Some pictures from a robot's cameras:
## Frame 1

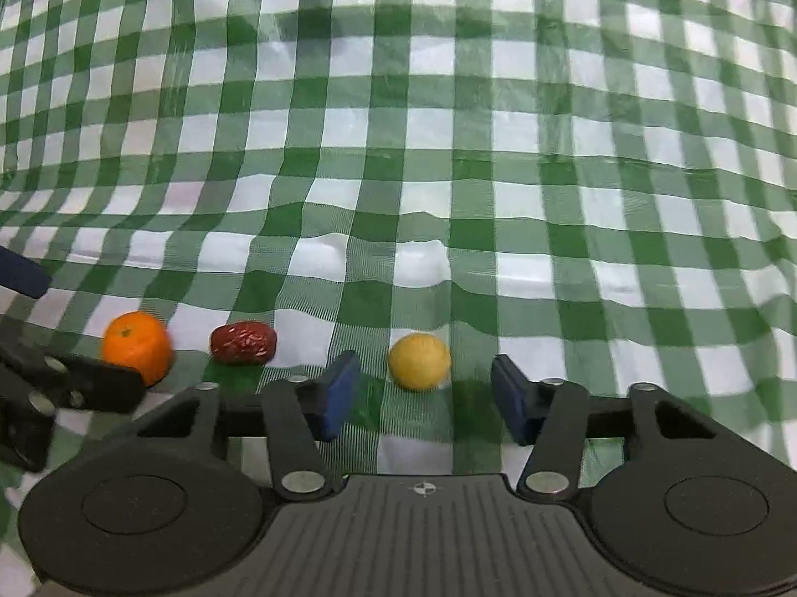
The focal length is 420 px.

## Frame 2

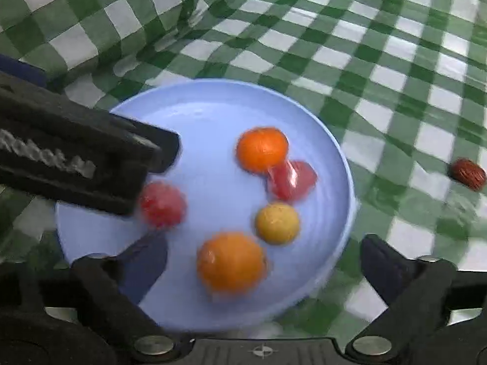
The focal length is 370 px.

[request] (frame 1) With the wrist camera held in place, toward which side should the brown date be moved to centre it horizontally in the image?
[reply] right
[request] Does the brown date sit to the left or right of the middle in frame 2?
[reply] right
